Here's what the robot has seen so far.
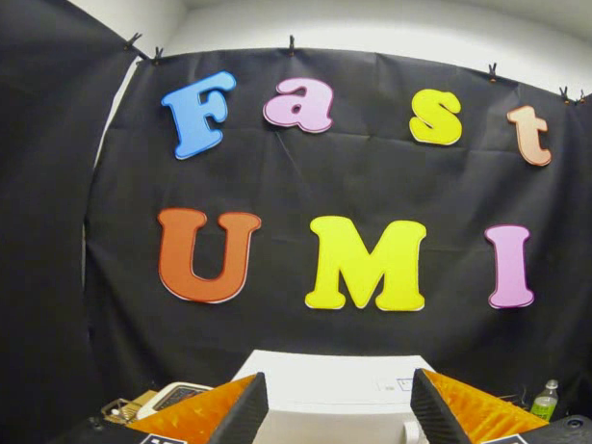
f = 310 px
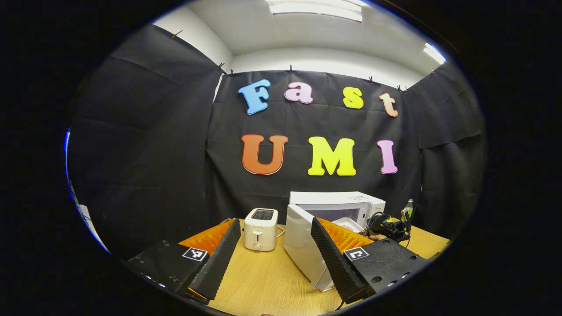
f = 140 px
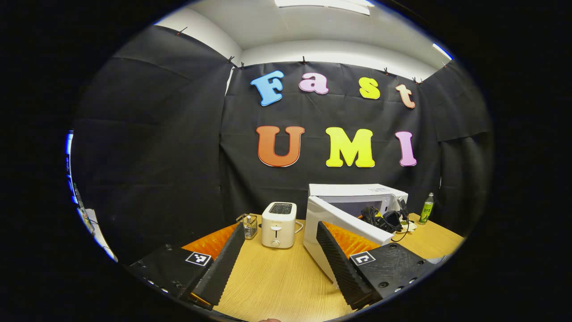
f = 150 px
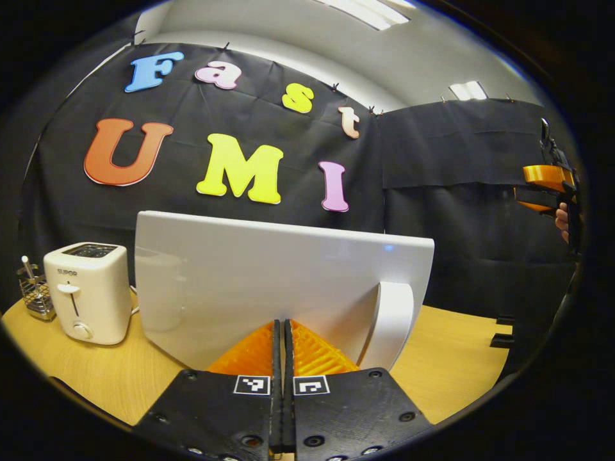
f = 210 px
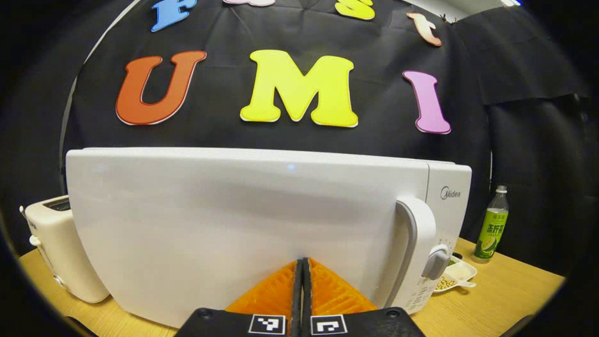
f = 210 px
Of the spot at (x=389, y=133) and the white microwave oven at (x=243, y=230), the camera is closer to the white microwave oven at (x=243, y=230).
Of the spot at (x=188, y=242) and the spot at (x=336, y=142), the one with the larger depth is the spot at (x=336, y=142).
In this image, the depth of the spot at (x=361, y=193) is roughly 5.1 inches.
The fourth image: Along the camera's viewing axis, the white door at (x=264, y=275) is 5.8 inches out.
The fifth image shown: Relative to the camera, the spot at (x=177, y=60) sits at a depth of 18.2 inches.
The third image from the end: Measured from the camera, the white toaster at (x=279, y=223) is 17.3 inches away.
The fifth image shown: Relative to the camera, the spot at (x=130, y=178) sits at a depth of 4.2 inches.
